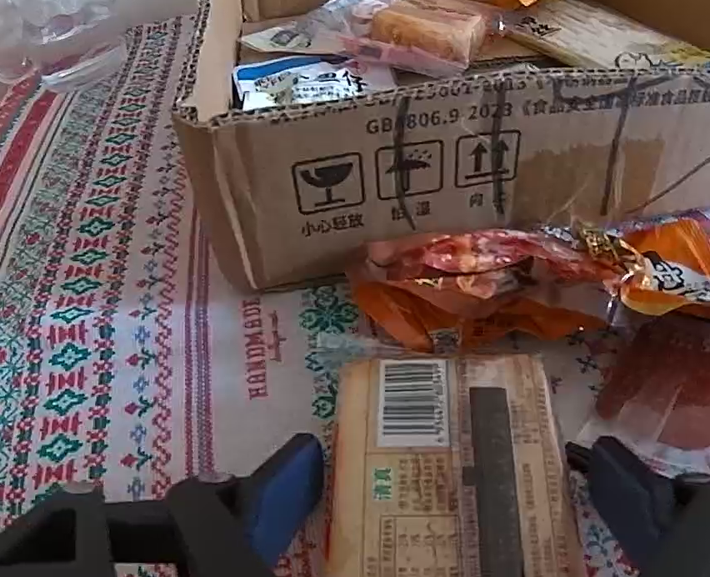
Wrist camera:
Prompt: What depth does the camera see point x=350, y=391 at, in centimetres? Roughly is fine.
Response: 16 centimetres, roughly.

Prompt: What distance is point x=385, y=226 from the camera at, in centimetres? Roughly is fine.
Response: That's 20 centimetres.

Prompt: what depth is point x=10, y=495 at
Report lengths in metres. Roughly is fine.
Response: 0.16 metres or so.

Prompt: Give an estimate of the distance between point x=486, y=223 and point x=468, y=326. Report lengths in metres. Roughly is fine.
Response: I get 0.04 metres.

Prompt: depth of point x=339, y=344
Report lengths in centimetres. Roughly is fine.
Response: Estimated at 20 centimetres.

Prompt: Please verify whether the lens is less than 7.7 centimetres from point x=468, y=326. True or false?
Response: False

